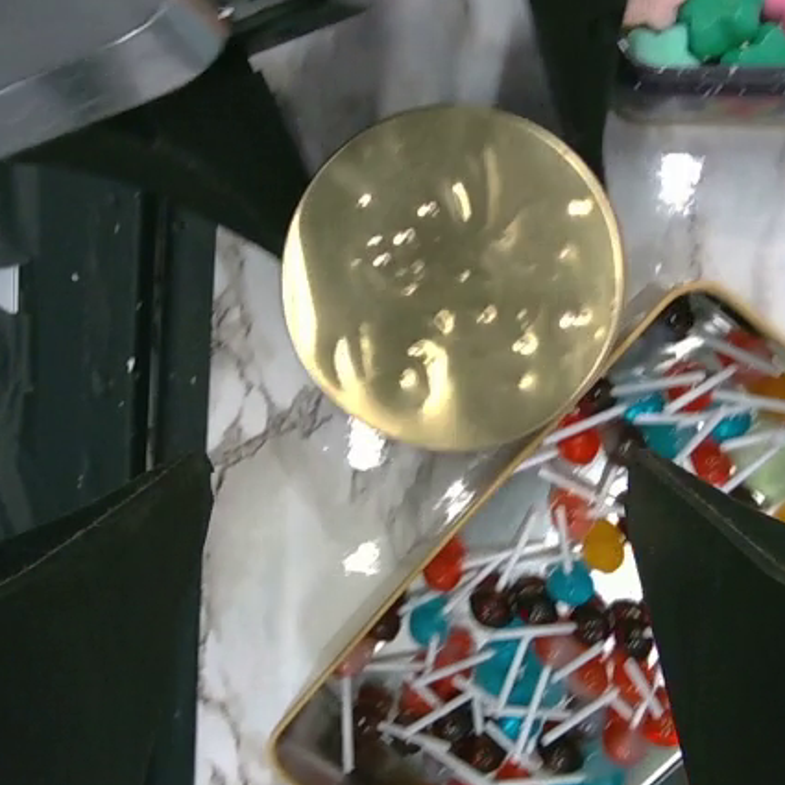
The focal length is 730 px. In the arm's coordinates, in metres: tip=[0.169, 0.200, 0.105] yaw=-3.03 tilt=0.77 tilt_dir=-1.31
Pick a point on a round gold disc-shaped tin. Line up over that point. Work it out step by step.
Round gold disc-shaped tin: pixel (453, 259)
Going straight down, the gripper lands at: (435, 442)
Gap right in the image ≈ 0.005 m
Gap up in the image ≈ 0.043 m
Image right, in the arm's axes = (cos(yaw), sin(yaw)) = (cos(-3.03), sin(-3.03)) = (-0.994, -0.111)
Image up, in the arm's axes = (-sin(yaw), cos(yaw)) = (0.111, -0.994)
Move = gap right × image right + gap up × image up = 0.005 × (-0.994, -0.111) + 0.043 × (0.111, -0.994) = (0.000, -0.043) m
Target = tip + move = (0.169, 0.200) + (0.000, -0.043) = (0.169, 0.157) m
Length of the move = √(0.000² + (-0.043)²) = 0.043 m
Already lined up (within 0.02 m)? 0.043 ≥ 0.02, so no
